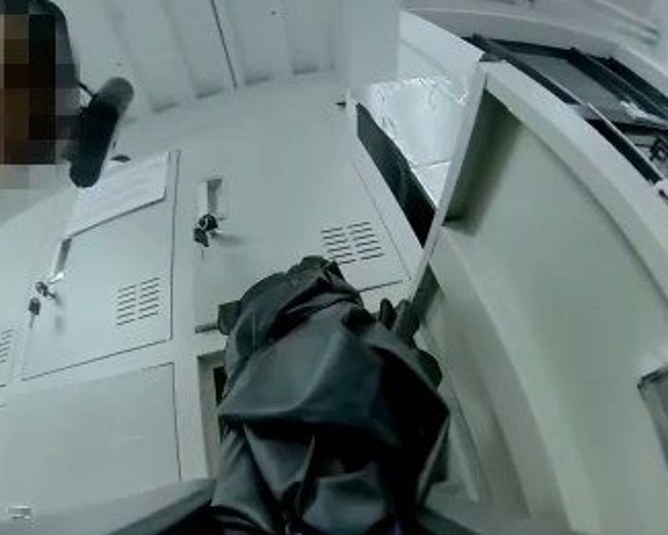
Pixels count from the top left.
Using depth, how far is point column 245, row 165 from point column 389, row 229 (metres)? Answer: 0.269 m
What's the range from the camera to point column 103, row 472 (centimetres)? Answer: 23.3 cm
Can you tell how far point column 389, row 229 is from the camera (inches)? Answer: 16.2 in
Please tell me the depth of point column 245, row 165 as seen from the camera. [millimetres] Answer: 508 mm
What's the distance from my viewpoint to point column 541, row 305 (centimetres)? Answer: 16.0 cm
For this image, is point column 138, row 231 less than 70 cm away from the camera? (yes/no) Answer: Yes
